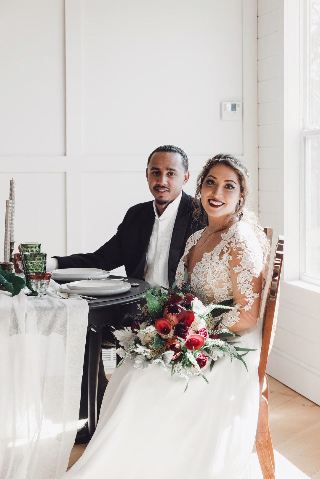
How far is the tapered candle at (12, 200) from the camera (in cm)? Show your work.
Edges: (12, 178), (11, 242)
Actual span ≈ 27.4 cm
Span in pixels = √((12 − 11)² + (242 − 178)²) = 64 px
Focal length ≈ 440 px
Distance = focal length × actual span ÷ span in pixels = 440 × 27.4 ÷ 64 = 188.4 cm
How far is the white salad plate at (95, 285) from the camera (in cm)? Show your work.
Edges: (67, 286), (123, 283)
Actual span ≈ 23.7 cm
Span in pixels = √((123 − 67)² + (286 − 283)²) = 56 px
Distance = focal length × actual span ÷ span in pixels = 440 × 23.7 ÷ 56 = 186.2 cm
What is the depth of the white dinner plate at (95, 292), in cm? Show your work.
Edges: (59, 290), (130, 288)
Actual span ≈ 28.3 cm
Span in pixels = √((130 − 59)² + (290 − 288)²) = 71 px
Distance = focal length × actual span ÷ span in pixels = 440 × 28.3 ÷ 71 = 175.4 cm
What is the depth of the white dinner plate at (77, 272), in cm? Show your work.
Edges: (51, 272), (103, 272)
Actual span ≈ 25.2 cm
Span in pixels = 103 − 51 = 52 px
Distance = focal length × actual span ÷ span in pixels = 440 × 25.2 ÷ 52 = 213.2 cm
